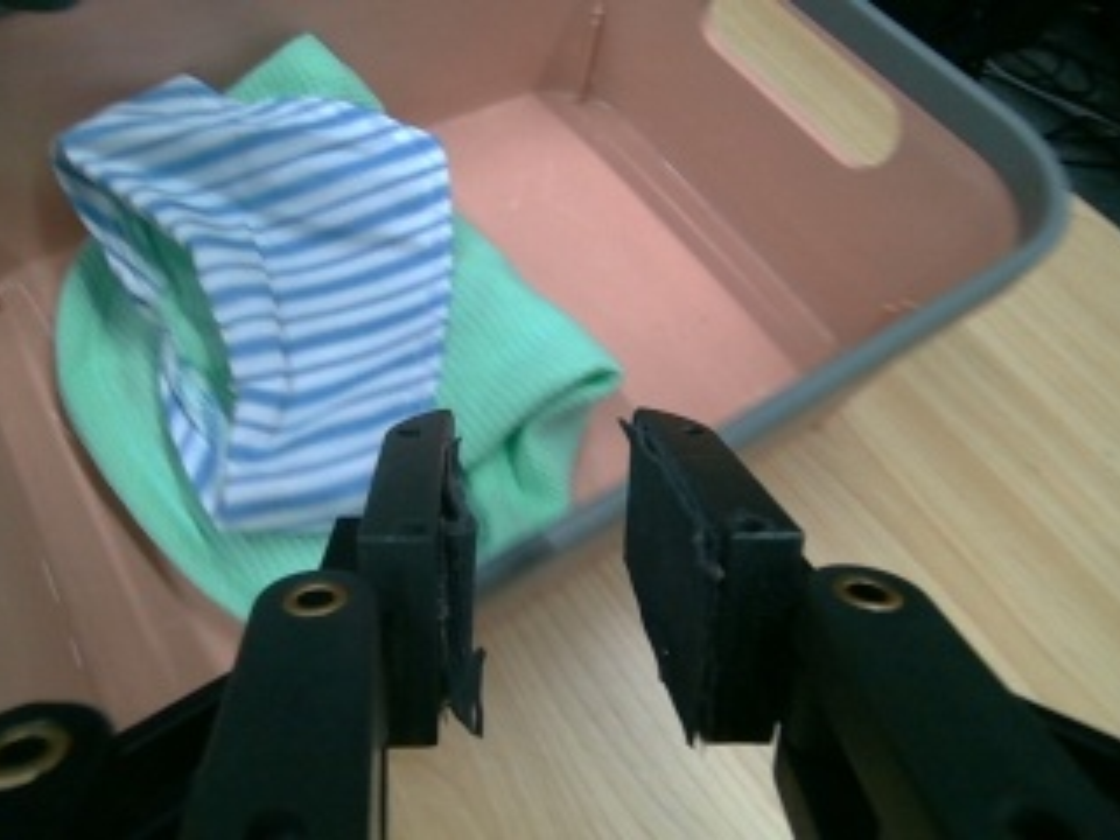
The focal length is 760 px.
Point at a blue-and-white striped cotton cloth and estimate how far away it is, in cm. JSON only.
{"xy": [264, 211], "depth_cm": 22.4}
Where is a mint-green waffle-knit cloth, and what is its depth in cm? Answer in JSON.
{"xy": [526, 369], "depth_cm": 21.2}
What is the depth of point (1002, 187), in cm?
19.7
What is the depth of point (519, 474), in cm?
21.2
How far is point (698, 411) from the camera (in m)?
0.244
